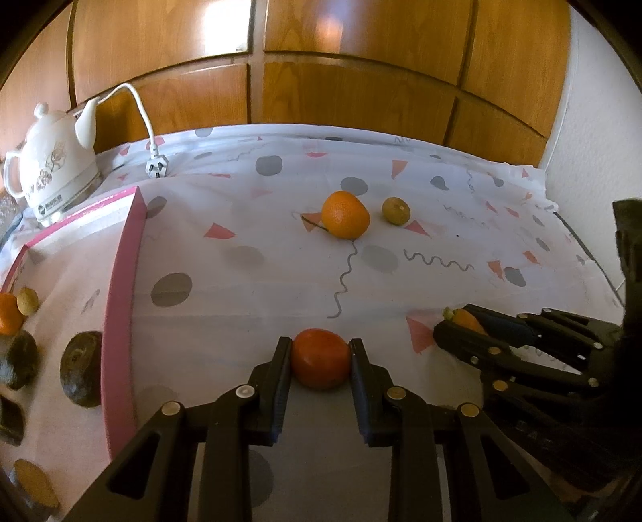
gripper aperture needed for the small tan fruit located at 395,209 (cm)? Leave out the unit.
2.8
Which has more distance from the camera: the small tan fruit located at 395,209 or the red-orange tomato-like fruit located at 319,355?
small tan fruit
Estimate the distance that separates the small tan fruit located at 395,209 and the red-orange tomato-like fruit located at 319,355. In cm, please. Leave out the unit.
16.3
